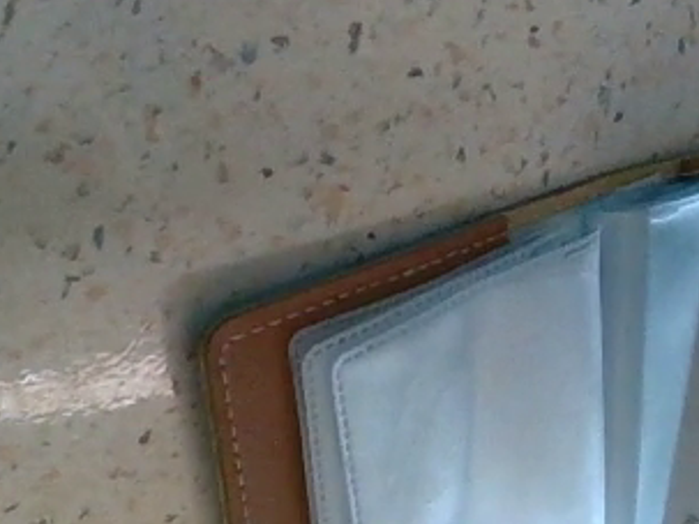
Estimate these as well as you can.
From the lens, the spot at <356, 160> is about 0.135m away.
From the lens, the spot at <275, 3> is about 0.120m away.
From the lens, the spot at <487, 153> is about 0.151m away.
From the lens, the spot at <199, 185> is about 0.122m away.
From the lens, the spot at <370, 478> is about 0.142m away.
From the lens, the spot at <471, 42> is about 0.141m away.
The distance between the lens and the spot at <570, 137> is 0.160m.
